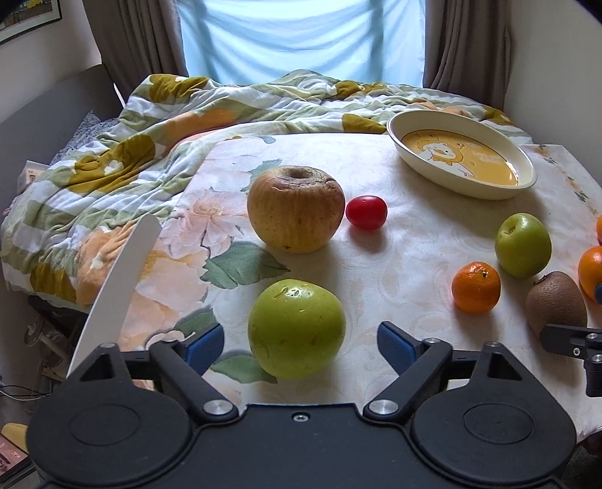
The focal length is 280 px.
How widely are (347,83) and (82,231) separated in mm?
1105

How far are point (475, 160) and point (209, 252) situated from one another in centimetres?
32.2

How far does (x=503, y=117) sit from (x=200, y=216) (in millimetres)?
1216

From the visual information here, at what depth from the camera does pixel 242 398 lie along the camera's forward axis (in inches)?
5.85

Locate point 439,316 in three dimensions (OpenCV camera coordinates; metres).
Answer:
(0.094, 0.036, 0.171)

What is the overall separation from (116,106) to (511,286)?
5.585 ft

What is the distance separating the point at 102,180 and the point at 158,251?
0.674m

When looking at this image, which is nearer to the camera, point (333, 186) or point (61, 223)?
point (333, 186)

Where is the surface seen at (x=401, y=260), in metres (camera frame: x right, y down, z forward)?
(0.077, -0.002, 0.204)

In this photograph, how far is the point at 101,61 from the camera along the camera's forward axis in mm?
917

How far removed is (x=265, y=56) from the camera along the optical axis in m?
1.166

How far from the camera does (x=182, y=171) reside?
0.636m

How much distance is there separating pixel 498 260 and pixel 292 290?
0.169 meters

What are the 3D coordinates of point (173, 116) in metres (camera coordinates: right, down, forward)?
(-0.437, -0.504, 0.798)

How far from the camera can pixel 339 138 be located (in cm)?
33.9

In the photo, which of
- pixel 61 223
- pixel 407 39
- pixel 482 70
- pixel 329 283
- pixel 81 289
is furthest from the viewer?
pixel 407 39

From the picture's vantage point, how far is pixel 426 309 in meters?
0.175

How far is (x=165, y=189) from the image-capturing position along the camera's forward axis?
61.3 cm

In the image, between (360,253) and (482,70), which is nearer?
(360,253)

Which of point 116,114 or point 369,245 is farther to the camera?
point 116,114

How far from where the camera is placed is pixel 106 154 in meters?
0.697

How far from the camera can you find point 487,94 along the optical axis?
1021 millimetres

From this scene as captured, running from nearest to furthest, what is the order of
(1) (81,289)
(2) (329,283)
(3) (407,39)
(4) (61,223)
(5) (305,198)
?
(5) (305,198)
(2) (329,283)
(1) (81,289)
(4) (61,223)
(3) (407,39)
